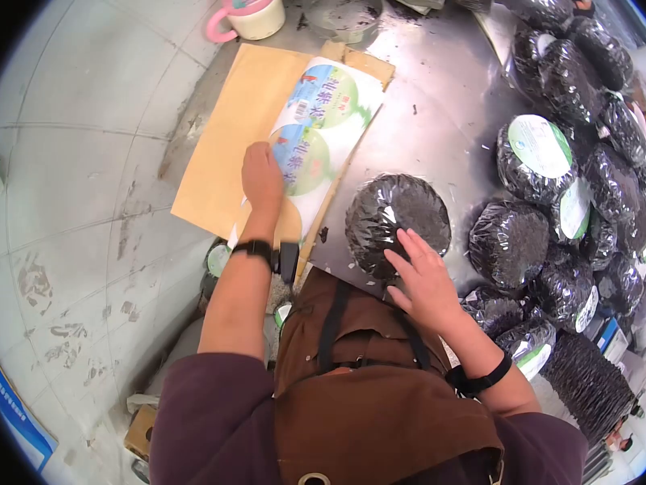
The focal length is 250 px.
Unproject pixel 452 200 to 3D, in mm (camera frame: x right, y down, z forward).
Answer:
(282, -93, 484)

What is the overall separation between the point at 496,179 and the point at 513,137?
12.9 cm

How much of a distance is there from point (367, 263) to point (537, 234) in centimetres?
38.2

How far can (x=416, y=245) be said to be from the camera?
339 mm

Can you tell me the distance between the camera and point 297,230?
1.544 feet

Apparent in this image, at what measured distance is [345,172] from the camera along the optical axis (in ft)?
1.58

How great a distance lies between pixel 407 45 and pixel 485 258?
0.51 meters

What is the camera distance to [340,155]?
1.468 feet

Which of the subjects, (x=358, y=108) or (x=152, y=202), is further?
(x=152, y=202)

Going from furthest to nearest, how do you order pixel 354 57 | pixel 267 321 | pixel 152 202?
1. pixel 267 321
2. pixel 152 202
3. pixel 354 57

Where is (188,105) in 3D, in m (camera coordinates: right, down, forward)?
(-0.331, -0.328, 0.472)

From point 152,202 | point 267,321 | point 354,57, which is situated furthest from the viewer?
point 267,321

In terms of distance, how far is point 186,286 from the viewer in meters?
1.02

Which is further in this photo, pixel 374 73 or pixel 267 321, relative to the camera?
pixel 267 321

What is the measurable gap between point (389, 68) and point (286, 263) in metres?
0.44

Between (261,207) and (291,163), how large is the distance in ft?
0.37

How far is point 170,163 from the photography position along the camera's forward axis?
51.7 centimetres

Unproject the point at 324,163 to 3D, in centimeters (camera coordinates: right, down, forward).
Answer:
(0.1, -14.8, 45.1)

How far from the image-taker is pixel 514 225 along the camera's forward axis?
0.38 m

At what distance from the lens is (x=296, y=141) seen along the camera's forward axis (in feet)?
1.46

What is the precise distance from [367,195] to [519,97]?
511 mm

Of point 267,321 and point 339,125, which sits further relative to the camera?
point 267,321

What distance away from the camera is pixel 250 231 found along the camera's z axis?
1.291 ft
